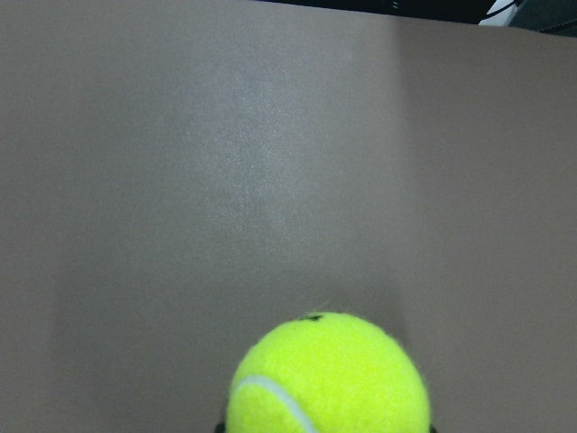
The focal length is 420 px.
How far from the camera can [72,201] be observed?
0.679ft

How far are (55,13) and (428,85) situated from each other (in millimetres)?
231

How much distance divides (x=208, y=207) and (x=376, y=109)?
4.63 inches

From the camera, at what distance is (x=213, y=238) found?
0.692 feet

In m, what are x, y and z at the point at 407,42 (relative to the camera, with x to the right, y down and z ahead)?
(0.079, -0.114, 0.275)

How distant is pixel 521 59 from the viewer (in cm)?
28.4

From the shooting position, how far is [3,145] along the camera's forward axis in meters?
0.212

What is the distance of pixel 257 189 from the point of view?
223mm

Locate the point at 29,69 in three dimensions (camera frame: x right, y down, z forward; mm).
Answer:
(-143, -80, 228)

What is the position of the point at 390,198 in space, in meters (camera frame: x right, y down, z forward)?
(0.057, -0.010, 0.233)

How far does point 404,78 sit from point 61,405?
9.99 inches

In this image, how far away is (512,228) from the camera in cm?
23.8

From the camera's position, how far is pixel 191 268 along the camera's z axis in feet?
0.671

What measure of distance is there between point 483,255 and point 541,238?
4.0cm

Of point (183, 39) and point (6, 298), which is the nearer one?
point (6, 298)

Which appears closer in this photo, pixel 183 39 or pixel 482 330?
pixel 482 330

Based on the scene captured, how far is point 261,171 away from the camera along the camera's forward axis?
0.227 m

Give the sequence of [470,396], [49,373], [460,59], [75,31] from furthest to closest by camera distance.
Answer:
[460,59]
[75,31]
[470,396]
[49,373]

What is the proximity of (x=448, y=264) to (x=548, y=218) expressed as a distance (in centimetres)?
7.4

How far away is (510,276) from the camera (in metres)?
0.227

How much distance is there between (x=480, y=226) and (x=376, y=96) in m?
0.098

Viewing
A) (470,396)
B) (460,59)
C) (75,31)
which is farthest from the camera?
(460,59)

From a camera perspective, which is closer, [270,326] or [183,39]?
[270,326]
